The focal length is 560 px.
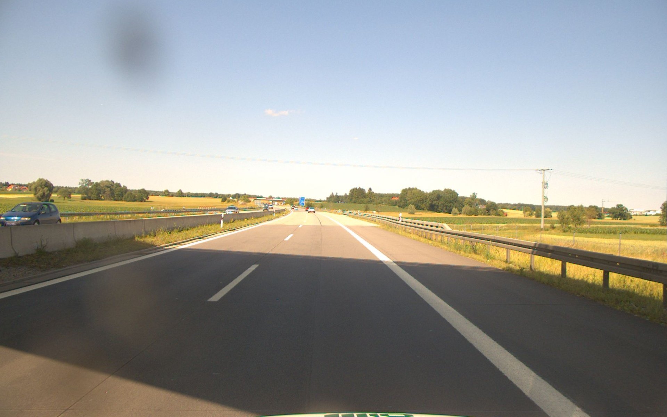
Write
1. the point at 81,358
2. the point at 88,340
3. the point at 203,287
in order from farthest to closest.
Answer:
1. the point at 203,287
2. the point at 88,340
3. the point at 81,358

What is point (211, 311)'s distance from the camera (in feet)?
27.4

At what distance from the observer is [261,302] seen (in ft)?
30.3

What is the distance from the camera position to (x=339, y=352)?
6.03 m

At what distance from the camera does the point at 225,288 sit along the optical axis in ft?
35.1

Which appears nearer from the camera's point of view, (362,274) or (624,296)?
(624,296)

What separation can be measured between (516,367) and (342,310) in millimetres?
3393

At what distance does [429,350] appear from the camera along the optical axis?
6144 mm

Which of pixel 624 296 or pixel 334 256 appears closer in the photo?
pixel 624 296

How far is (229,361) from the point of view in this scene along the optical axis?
5.60 m

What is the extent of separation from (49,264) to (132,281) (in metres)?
4.09

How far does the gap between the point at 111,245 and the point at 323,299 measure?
40.4 feet

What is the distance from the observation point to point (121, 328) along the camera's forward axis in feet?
23.3

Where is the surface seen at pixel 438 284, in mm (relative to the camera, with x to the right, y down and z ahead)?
(2057, 1553, 11602)

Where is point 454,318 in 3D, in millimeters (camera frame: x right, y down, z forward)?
(1631, 1524, 7922)

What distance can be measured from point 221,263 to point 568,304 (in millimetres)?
9446

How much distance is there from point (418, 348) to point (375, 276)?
6.65m

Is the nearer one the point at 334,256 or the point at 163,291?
the point at 163,291

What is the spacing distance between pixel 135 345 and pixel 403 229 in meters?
32.6

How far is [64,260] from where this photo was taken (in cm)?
1487

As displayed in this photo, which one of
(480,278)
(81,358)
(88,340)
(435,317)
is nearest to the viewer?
(81,358)

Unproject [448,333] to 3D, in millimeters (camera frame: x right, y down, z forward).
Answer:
(1359, 1514, 6974)

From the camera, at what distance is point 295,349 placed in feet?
20.3
